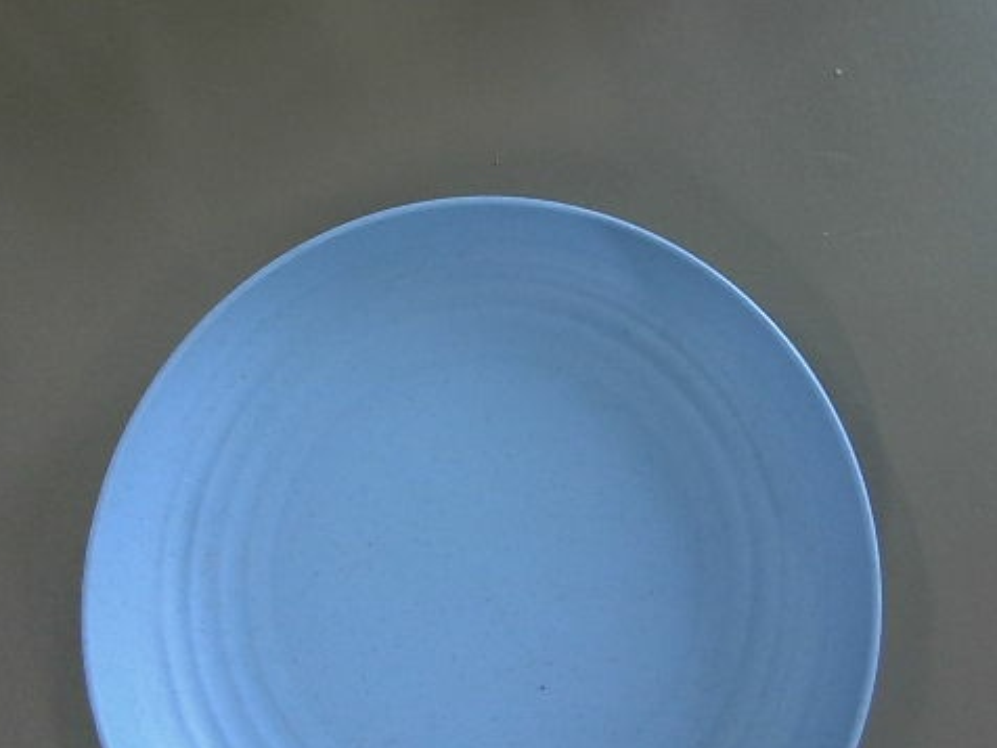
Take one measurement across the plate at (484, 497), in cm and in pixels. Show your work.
Actual span ≈ 22.3 cm
Edges: (103, 482), (863, 482)
Apparent span = 863 − 103 = 760 px
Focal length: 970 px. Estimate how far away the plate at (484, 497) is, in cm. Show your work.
Depth = focal length × actual span ÷ apparent span = 970 × 22.3 ÷ 760 = 28.5 cm
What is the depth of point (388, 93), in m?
0.33
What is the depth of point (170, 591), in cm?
28.6
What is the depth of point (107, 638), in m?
0.27
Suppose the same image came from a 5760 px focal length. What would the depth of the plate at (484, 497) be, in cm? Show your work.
Depth = focal length × actual span ÷ apparent span = 5760 × 22.3 ÷ 760 = 169.0 cm
